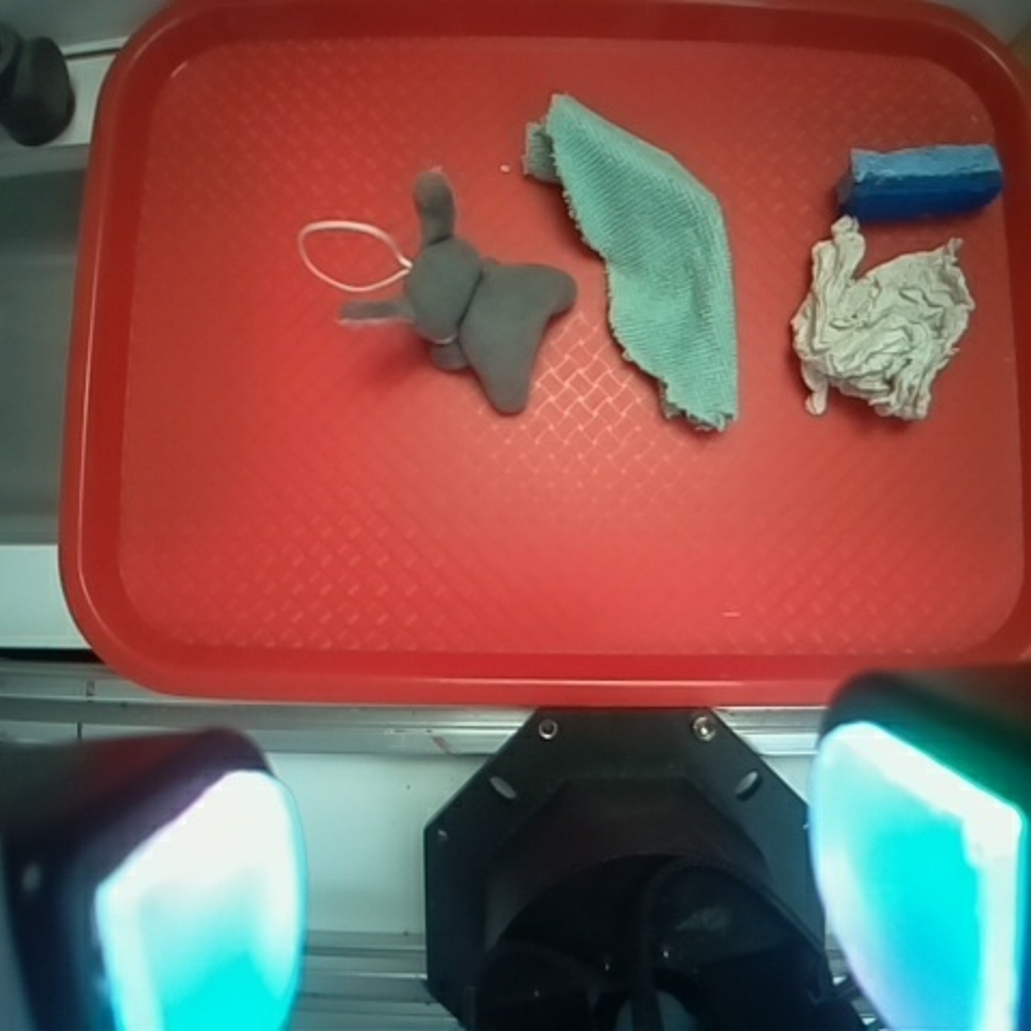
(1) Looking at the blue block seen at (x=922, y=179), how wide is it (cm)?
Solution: roughly 2.7 centimeters
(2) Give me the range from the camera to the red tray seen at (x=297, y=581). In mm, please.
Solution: 294 millimeters from the camera.
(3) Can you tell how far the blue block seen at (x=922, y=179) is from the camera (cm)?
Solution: The depth is 27.7 centimeters.
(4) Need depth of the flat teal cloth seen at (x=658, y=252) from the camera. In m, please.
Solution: Roughly 0.281 meters.
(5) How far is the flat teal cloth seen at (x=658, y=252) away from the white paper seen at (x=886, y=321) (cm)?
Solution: Around 9.7 centimeters.
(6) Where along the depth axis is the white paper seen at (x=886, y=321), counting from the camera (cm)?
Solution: About 28.4 centimeters from the camera.
